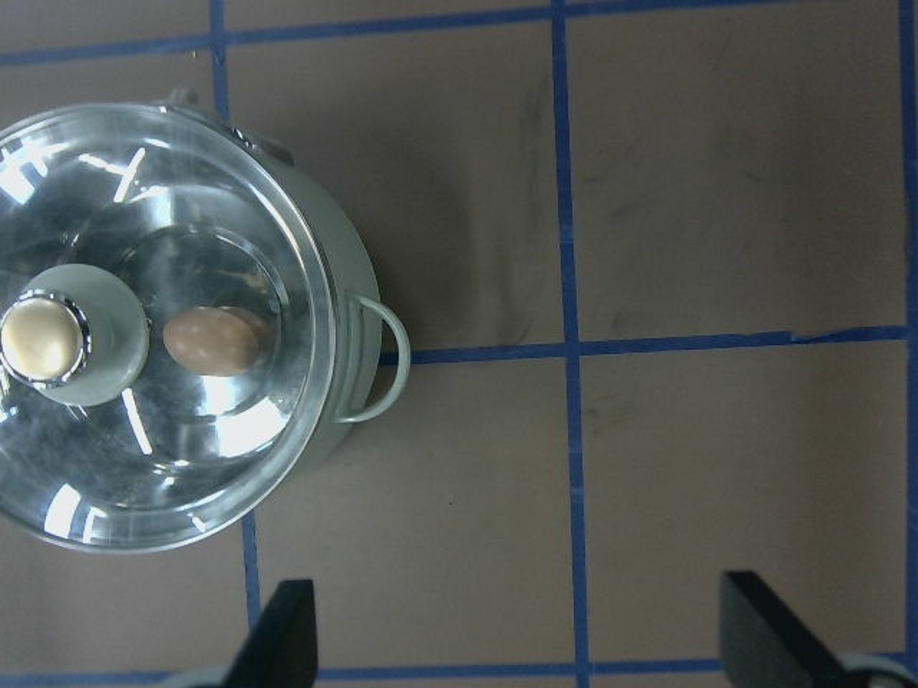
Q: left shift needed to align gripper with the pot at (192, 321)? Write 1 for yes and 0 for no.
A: 1
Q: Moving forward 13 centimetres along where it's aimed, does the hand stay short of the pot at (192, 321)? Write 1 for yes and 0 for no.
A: 1
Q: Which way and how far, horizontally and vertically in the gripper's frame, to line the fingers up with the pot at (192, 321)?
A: 17.3 centimetres to the left, then 5.0 centimetres up
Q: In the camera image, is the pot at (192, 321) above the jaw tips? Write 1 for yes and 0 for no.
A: 1
